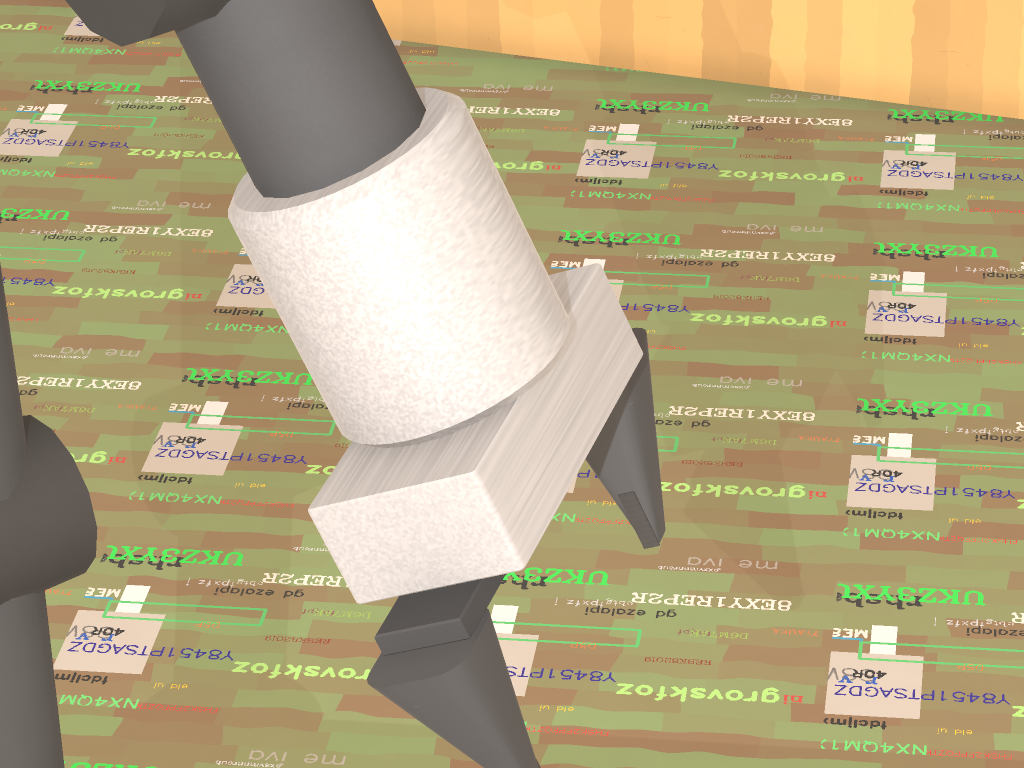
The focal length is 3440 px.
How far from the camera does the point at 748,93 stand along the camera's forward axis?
3.526 meters

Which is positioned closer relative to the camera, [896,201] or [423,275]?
[423,275]

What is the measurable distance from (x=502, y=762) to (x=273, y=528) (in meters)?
2.012

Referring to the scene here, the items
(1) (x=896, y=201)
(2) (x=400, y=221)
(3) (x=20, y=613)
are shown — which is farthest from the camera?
(1) (x=896, y=201)

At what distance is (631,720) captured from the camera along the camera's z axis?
2.565 metres

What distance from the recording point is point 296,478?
288.3cm

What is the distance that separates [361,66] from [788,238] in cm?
247.3

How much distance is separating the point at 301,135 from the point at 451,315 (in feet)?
0.179

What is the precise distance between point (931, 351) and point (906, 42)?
52.2cm

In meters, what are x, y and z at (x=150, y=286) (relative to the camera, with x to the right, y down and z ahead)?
(-0.335, -0.090, 3.192)

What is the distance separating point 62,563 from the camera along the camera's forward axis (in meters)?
1.135

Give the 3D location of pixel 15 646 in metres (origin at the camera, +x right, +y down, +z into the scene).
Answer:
(-0.165, 0.087, 1.142)

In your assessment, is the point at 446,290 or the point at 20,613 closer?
the point at 446,290

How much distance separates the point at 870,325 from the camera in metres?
3.089

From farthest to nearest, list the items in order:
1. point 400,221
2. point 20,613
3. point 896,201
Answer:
1. point 896,201
2. point 20,613
3. point 400,221

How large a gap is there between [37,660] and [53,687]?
0.020m

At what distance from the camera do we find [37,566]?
1.128 m

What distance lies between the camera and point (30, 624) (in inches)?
45.06

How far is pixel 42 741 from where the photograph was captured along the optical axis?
116.7cm

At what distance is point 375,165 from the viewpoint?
790mm

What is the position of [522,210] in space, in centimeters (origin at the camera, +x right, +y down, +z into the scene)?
(1.0, -16.7, 330.8)

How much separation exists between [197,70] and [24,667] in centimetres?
40.2
